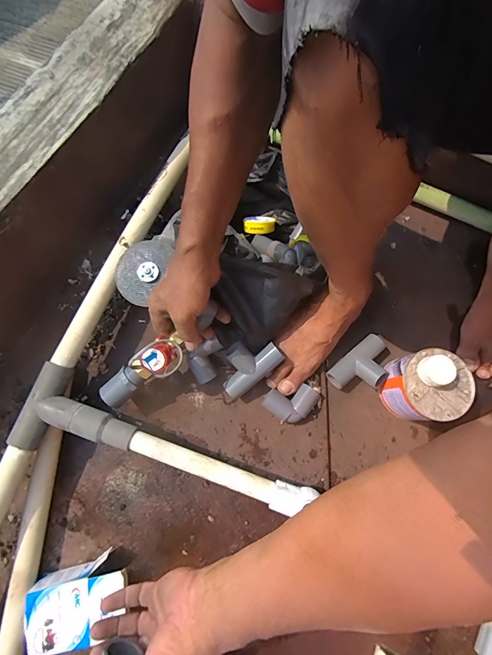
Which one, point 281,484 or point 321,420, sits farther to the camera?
point 321,420

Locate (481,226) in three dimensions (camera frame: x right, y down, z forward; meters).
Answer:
(0.428, -0.183, 0.636)

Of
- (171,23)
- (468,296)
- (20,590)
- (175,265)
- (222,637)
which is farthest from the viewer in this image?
(468,296)

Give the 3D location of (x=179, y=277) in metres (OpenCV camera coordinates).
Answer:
(-0.077, -0.058, 0.409)

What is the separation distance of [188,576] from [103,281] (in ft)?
1.298

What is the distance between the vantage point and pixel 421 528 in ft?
0.722

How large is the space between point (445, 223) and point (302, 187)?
0.471 metres

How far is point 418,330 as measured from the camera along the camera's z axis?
23.86 inches

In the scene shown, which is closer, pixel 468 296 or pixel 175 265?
pixel 175 265

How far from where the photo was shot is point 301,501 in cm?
42.5

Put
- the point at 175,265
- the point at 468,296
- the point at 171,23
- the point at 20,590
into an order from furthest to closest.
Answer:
the point at 468,296, the point at 171,23, the point at 20,590, the point at 175,265

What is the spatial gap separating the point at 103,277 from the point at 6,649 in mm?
504

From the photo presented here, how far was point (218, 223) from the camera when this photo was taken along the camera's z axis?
0.411 metres

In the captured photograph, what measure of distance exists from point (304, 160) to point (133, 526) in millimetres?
530

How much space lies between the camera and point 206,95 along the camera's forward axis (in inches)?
13.42

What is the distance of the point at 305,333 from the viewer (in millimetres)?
540

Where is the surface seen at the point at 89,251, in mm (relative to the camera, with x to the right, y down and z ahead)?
(-274, -132, 611)

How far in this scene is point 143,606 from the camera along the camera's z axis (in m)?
0.389

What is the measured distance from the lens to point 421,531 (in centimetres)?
21.9

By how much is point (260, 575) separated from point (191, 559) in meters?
0.265

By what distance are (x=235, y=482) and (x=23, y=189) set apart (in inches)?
18.21

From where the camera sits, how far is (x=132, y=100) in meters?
0.550

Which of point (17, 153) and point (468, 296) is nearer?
point (17, 153)
